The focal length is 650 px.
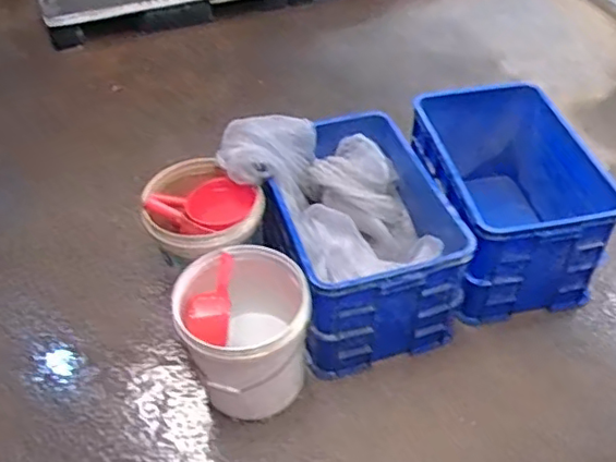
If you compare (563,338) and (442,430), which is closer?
(442,430)

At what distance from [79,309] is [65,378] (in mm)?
240

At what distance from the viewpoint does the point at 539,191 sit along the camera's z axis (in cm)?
213.8

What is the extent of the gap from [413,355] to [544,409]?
37.4 cm

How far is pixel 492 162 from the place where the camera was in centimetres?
230.4

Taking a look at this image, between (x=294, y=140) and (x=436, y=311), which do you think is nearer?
(x=436, y=311)

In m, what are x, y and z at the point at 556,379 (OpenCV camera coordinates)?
(0.690, 0.413, 1.776)

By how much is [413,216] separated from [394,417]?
56.3cm

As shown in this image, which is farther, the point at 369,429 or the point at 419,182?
the point at 419,182

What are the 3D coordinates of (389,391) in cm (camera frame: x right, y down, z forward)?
(22.0, 43.1, 174.0)

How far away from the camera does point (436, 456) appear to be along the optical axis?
1.611 meters

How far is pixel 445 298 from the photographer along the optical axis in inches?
66.36

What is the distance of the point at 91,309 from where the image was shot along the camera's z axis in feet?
6.519

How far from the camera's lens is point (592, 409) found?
171.7cm

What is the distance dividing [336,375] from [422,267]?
446 millimetres

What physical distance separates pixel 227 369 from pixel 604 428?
1001mm

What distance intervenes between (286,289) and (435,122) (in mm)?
947

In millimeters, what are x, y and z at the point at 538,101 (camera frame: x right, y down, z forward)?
(763, -429, 2125)

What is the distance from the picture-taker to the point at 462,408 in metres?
1.709

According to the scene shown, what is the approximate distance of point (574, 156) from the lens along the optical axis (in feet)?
6.655

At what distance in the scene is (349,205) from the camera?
1875 mm
